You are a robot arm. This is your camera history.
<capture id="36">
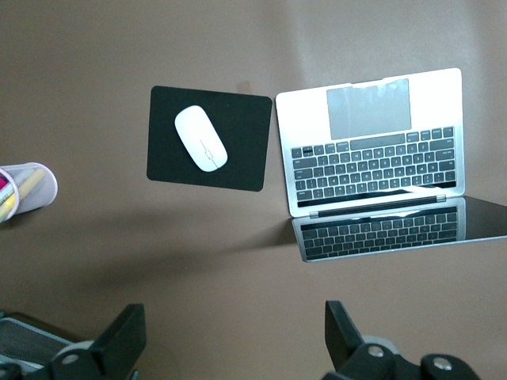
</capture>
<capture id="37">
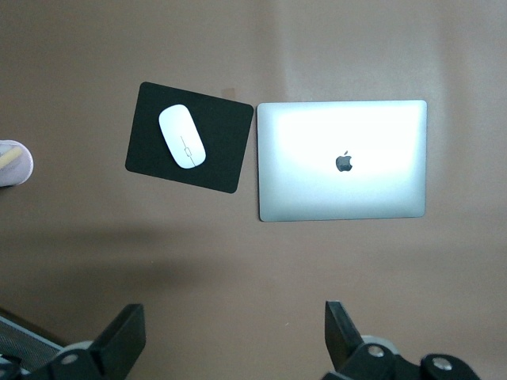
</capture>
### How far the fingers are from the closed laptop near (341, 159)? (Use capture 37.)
432mm.

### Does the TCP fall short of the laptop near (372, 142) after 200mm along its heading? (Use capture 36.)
Yes.

